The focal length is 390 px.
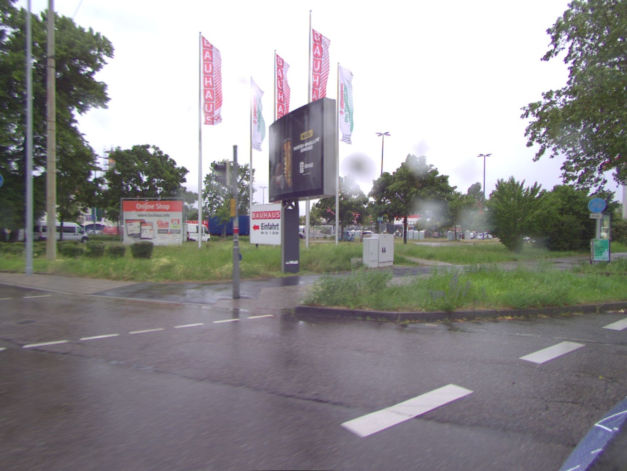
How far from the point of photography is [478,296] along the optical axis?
8289 millimetres

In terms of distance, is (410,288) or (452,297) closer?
(452,297)

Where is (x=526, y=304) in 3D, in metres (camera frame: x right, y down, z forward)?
(4.14, 1.30, 7.82)

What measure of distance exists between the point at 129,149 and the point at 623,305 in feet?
109

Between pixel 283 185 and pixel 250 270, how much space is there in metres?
3.20

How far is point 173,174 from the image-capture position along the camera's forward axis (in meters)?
31.7

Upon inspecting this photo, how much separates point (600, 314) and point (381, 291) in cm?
426

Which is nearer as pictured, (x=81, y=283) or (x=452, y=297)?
(x=452, y=297)

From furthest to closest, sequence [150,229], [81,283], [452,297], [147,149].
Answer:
[147,149], [150,229], [81,283], [452,297]

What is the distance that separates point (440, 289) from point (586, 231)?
29.4 m

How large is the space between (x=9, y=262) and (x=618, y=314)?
1684 centimetres

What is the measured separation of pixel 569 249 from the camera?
2719 centimetres

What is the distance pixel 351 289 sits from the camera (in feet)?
26.6

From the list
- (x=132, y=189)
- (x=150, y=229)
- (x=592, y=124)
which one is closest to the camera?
(x=592, y=124)

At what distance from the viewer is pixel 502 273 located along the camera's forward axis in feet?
37.3

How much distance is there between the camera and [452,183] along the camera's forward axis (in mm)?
30583

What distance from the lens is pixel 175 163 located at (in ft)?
107

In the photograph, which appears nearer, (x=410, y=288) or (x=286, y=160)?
(x=410, y=288)

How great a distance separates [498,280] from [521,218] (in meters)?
18.6

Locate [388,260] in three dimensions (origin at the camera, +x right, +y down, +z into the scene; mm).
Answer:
(3029, 985, 16014)

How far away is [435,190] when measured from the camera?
102 ft

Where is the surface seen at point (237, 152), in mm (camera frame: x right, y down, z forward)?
(-1804, -1883, 9059)

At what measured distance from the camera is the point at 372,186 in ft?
104
